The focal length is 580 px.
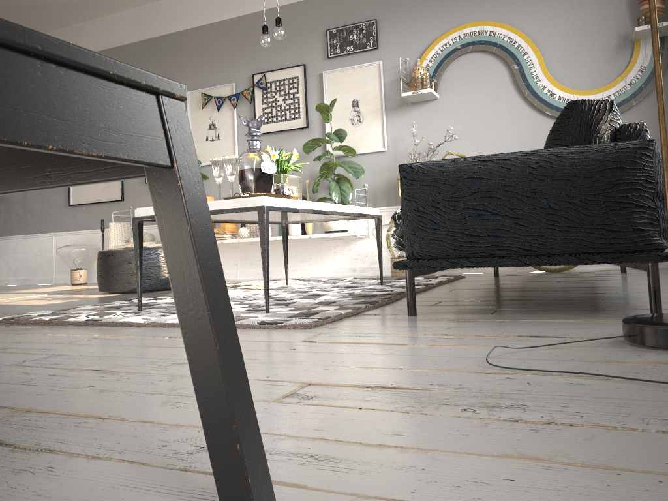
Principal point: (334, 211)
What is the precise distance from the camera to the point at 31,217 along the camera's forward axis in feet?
22.7

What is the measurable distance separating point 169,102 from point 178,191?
0.29ft

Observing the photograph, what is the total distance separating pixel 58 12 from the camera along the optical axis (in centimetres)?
637

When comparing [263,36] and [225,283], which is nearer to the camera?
[225,283]

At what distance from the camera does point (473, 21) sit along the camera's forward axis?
481cm

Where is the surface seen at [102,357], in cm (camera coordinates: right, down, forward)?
(-66, 42, 164)

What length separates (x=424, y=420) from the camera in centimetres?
92

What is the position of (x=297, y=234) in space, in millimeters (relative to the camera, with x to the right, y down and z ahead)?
(-326, 208, 5110)

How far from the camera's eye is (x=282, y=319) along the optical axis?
2147 millimetres

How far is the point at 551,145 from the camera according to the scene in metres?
2.31

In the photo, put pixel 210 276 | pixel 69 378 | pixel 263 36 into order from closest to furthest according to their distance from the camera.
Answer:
pixel 210 276, pixel 69 378, pixel 263 36

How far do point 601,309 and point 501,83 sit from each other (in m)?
2.96

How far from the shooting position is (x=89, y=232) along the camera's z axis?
6503mm

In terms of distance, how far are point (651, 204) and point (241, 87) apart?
177 inches

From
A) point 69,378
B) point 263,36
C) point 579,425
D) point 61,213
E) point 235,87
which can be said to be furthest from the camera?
point 61,213

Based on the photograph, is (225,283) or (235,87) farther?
(235,87)

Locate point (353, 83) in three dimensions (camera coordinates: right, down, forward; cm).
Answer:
(17, -116, 522)

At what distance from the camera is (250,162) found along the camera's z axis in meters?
2.58

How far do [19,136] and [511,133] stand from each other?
4595mm

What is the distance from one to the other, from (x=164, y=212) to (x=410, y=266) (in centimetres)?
168

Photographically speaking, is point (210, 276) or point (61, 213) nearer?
point (210, 276)

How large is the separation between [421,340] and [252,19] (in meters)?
4.77

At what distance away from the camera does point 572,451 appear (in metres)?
0.75
